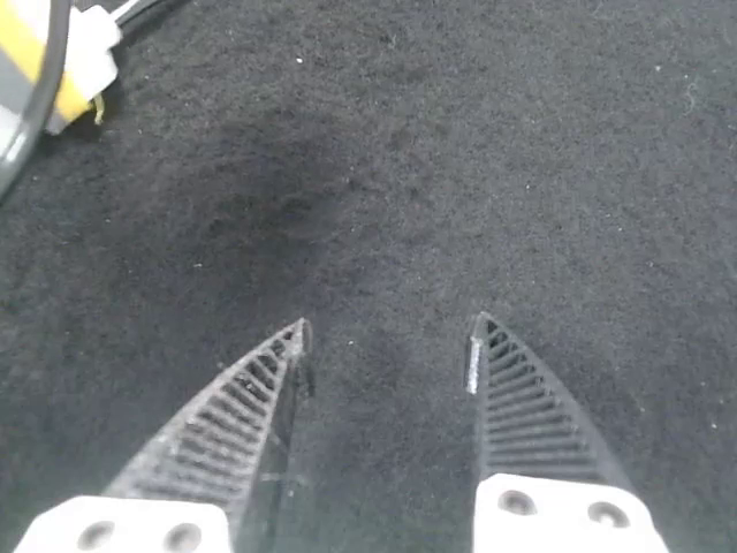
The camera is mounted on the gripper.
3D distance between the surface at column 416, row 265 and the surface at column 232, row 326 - 5.7cm
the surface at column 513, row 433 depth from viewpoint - 9.4cm
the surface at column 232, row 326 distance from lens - 14.9cm
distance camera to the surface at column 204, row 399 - 9.8cm
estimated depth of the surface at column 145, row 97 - 16.6cm
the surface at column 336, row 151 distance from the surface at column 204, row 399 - 9.3cm
